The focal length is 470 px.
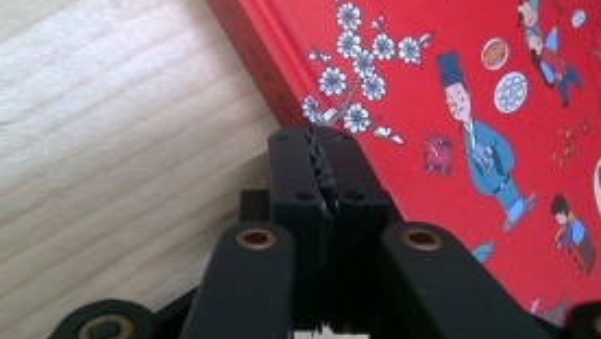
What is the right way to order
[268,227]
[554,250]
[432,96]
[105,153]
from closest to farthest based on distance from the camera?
[268,227], [105,153], [432,96], [554,250]

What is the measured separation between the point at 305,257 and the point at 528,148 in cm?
8.8

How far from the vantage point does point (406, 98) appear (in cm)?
10.9

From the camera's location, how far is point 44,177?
0.279 feet

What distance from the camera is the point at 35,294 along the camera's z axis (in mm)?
82

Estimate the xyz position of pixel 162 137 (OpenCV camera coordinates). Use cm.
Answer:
(-3.0, -0.7, 9.9)

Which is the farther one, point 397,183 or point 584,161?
point 584,161

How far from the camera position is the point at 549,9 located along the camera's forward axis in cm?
15.9

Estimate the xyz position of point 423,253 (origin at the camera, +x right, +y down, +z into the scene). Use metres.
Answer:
(0.017, 0.012, 0.068)

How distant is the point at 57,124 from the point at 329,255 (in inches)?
2.25

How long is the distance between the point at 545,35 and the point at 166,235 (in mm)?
131

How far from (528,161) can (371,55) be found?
0.059 m

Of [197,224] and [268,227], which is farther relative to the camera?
[197,224]

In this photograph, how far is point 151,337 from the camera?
0.057 m

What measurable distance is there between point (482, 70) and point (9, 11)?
0.112 metres

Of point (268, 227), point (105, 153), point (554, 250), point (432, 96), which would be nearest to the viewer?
point (268, 227)

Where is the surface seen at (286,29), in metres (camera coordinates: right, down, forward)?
(-0.003, -0.028, 0.095)

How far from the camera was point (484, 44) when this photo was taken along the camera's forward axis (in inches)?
5.17

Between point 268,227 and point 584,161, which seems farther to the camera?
point 584,161

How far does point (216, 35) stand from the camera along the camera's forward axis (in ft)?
0.354

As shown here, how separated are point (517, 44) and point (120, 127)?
114mm

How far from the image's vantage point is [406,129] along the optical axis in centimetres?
10.7

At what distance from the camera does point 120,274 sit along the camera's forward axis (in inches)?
3.58
